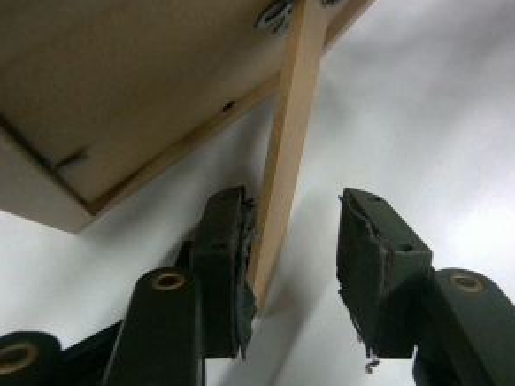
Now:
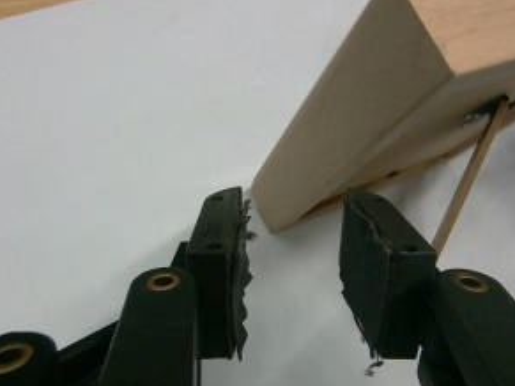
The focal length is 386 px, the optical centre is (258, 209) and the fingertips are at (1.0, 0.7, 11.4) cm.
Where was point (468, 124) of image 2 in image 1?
[282, 28]
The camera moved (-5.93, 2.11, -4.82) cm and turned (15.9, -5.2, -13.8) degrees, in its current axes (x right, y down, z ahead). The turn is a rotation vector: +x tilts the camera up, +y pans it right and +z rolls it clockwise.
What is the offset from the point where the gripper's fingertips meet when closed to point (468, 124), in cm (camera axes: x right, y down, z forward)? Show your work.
In image 1: (282, 28)
Lens distortion: small
Without the rotation = (282, 28) rotated by (-15.9, 5.2, 13.8) degrees = (341, 158)
Shift in x = 341 - 468 = -127 px
Pixels from centre = 341 - 258 = 83 px
Depth = (focal length * move right - pixels from centre * move ahead) / shift = (386 * (-5.93) - 83 * (-4.82)) / (-127) = (-2288.98 - (-400.06)) / (-127) = -1888.92 / (-127) = 14.9 cm
Right of the camera = (x - centre x) * depth / focal length = (468 - 258) * 14.9 / 386 = 8.1 cm
Down from the camera = (y - centre y) * depth / focal length = (124 - 209) * 14.9 / 386 = -3.3 cm
From the fingertips = (right, down, depth) - fingertips = (8.1, -3.3, 14.9) - (1.0, 0.7, 11.4) = (7.1, -4.0, 3.5) cm
Between the fingers? no
